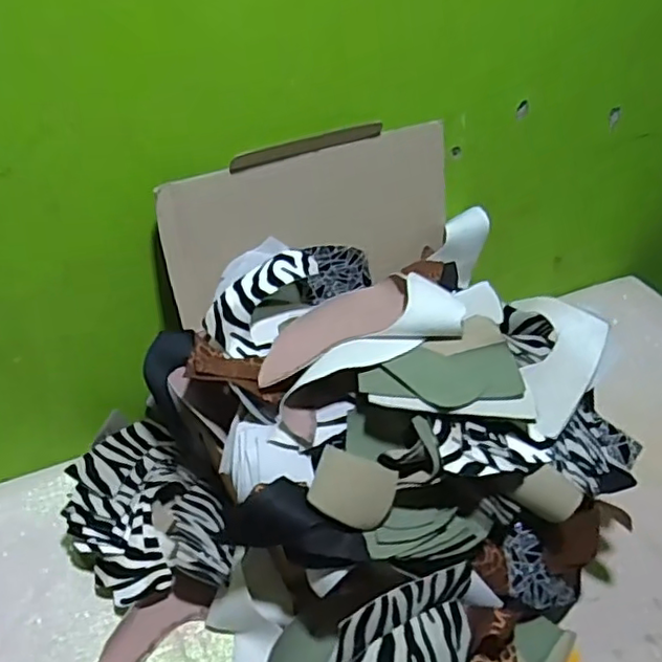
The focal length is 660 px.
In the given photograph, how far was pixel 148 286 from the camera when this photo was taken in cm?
63.3

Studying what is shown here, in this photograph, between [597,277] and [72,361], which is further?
[597,277]

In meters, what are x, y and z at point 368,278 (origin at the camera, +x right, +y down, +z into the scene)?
(0.040, -0.056, 0.698)

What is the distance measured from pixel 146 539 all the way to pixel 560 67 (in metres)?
0.64

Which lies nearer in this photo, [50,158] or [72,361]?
[50,158]

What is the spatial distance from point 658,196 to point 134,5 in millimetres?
724

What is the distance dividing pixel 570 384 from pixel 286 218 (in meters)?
0.30

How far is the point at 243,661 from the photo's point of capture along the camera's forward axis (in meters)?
0.56

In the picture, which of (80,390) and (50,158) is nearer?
(50,158)

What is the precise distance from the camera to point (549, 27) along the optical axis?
675 mm

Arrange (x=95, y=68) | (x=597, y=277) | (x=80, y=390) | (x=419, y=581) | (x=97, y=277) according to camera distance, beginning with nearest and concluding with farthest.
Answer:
1. (x=419, y=581)
2. (x=95, y=68)
3. (x=97, y=277)
4. (x=80, y=390)
5. (x=597, y=277)

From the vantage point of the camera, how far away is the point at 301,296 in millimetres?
661

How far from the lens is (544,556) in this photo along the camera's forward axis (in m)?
0.54

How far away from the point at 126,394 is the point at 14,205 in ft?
0.80

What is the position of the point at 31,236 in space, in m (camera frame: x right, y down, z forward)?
(-0.253, -0.080, 0.556)

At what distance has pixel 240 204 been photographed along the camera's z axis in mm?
604

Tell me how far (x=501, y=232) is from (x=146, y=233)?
0.45 m

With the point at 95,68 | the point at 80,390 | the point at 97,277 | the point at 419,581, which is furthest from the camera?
the point at 80,390

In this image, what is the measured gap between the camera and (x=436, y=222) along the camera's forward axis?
723 mm

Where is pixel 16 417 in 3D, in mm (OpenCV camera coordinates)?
(-319, 88, 666)

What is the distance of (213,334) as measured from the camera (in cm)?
59.7

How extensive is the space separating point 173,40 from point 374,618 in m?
0.48

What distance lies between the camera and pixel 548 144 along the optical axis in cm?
77.8
